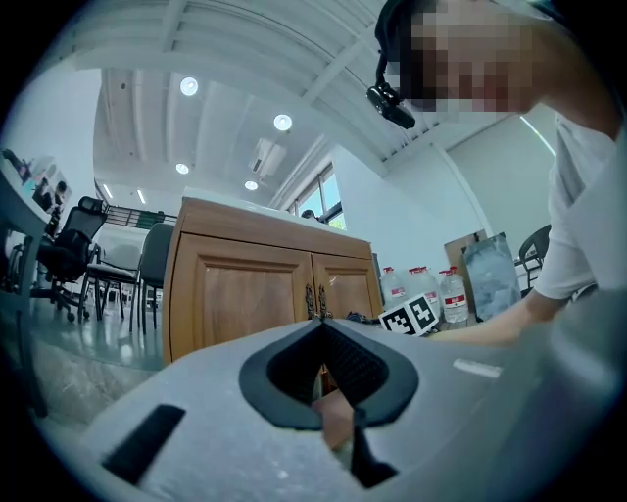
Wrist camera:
the point at [334, 263] to the point at [297, 141] dist (m) ... 5.62
lens-to-point at [391, 149] distance (m) ... 2.33
3D distance between the point at [391, 149] and the point at [306, 128] (m) ... 3.14
